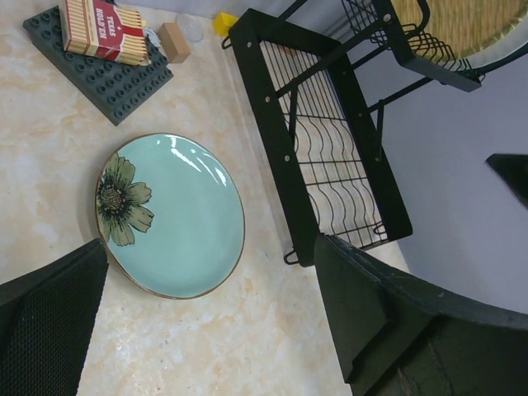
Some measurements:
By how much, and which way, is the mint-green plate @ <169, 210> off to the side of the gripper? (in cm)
5.5 cm left
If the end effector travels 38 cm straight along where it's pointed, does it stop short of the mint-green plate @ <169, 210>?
No
